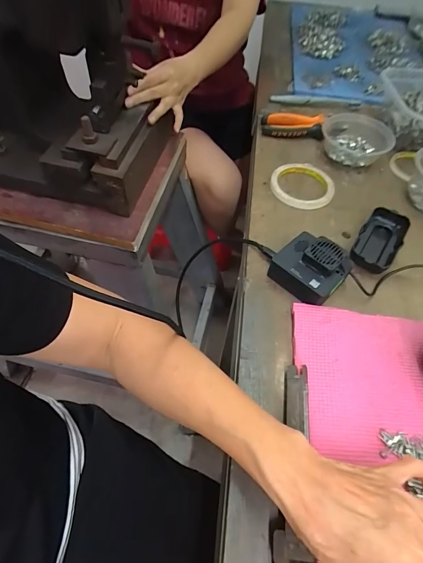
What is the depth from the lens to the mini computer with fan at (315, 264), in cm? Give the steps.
Opposite edges: (284, 246), (338, 287)
Real size parallel to the image plane ≈ 8.3 cm
Size in the image = √((338 - 284)² + (287 - 246)²) = 68 px
Focal length ≈ 340 px
Distance from the camera = focal length · real size / size in the image = 340 · 8.3 / 68 = 41.5 cm
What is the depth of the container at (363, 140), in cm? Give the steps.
Opposite edges: (322, 139), (395, 139)
Real size parallel to the image plane ≈ 12.4 cm
Size in the image = 395 - 322 = 73 px
Distance from the camera = focal length · real size / size in the image = 340 · 12.4 / 73 = 57.8 cm
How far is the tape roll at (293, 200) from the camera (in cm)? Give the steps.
Opposite edges: (270, 186), (334, 186)
Real size parallel to the image plane ≈ 10.1 cm
Size in the image = 334 - 270 = 64 px
Distance from the camera = focal length · real size / size in the image = 340 · 10.1 / 64 = 53.7 cm
